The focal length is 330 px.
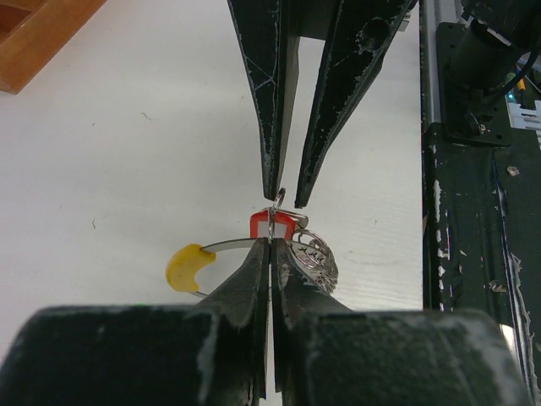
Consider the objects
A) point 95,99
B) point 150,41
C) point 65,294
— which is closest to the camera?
point 65,294

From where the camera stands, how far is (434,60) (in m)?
0.408

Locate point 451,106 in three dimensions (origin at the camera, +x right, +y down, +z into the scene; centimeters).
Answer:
(19.7, -10.7, 36.5)

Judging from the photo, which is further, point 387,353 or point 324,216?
point 324,216

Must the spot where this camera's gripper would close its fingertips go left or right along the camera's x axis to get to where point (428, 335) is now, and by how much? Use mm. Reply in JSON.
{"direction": "right", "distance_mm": 17}

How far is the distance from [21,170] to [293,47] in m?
0.345

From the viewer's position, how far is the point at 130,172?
0.336 metres

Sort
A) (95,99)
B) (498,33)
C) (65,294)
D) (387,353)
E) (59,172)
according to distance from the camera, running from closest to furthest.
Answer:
1. (387,353)
2. (65,294)
3. (498,33)
4. (59,172)
5. (95,99)

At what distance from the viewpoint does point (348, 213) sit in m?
0.316

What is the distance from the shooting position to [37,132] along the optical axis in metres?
0.360

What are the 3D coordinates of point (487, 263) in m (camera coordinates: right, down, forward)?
(0.188, 0.054, 0.291)

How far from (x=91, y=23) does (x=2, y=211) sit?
0.946ft

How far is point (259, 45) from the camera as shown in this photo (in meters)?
0.106

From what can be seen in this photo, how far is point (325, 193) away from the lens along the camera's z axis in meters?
0.327

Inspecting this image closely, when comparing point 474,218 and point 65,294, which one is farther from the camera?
point 474,218

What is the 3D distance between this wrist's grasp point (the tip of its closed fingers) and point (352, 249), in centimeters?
16.9

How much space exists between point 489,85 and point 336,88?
1.132ft

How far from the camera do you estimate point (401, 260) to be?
295mm

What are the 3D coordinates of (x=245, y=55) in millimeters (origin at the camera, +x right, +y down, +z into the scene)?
(-10, -49, 110)

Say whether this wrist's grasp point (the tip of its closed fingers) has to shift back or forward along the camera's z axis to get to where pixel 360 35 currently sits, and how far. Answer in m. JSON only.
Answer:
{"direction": "back", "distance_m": 0.052}

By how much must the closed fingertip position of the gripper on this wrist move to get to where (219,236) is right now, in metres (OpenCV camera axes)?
(-0.049, 0.012, 0.155)

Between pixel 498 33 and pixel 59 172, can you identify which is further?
pixel 59 172

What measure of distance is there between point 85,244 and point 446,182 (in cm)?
35.3

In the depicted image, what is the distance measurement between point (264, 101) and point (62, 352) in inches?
4.06

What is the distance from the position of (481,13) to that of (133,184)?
0.368 meters

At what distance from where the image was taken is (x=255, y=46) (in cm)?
10.7

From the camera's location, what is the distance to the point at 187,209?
317 millimetres
